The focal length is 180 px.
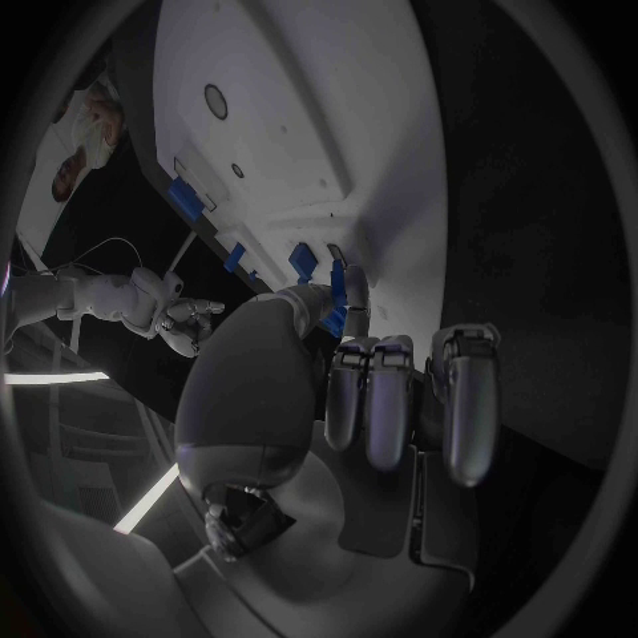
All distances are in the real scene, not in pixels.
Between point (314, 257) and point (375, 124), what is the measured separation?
0.110 meters

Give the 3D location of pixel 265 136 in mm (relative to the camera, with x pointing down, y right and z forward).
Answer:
(-82, -32, 78)

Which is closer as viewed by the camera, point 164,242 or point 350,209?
point 350,209

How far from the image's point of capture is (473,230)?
6.4 cm

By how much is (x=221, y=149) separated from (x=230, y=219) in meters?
0.139

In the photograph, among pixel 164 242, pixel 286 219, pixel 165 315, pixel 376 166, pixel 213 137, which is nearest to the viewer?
pixel 376 166

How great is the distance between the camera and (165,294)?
0.296m

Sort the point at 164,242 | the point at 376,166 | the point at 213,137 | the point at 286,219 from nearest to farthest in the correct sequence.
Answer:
the point at 376,166, the point at 213,137, the point at 286,219, the point at 164,242

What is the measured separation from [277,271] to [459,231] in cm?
24.7

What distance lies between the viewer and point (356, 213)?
10.3 centimetres

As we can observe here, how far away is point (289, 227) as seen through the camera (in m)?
0.146

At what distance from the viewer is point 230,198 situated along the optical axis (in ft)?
0.594

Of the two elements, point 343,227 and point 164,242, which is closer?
point 343,227

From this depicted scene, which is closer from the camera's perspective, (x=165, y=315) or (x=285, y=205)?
(x=285, y=205)

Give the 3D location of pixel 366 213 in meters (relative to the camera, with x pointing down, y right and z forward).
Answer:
(-0.051, 0.027, 0.099)

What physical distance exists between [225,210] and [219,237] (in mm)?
85

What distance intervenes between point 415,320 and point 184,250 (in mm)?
1433

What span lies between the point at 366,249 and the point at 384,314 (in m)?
0.081

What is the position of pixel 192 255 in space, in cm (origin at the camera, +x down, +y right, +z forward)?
(-36.7, -93.1, 106.7)

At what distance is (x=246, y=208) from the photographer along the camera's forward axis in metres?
0.178

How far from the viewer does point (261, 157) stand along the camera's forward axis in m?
0.093

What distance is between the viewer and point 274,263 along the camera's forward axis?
26.5 cm

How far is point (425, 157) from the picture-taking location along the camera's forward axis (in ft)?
0.179
